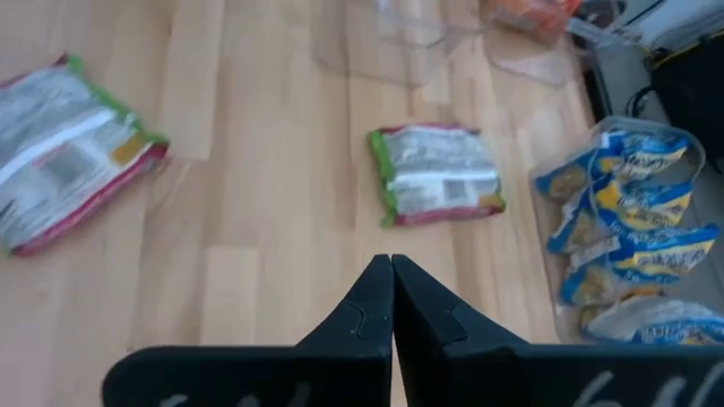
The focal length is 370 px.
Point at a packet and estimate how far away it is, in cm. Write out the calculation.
Pixel: (441, 180)
Endpoints: (431, 124), (442, 218)
Size in pixels = sqrt((442 - 431)^2 + (218 - 124)^2) = 95 px
Physical size ≈ 10.2 cm
Depth = focal length * physical size / size in pixels = 370 * 10.2 / 95 = 39.7 cm
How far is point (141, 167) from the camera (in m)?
0.30
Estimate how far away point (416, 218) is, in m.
0.37
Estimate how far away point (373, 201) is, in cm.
38.1
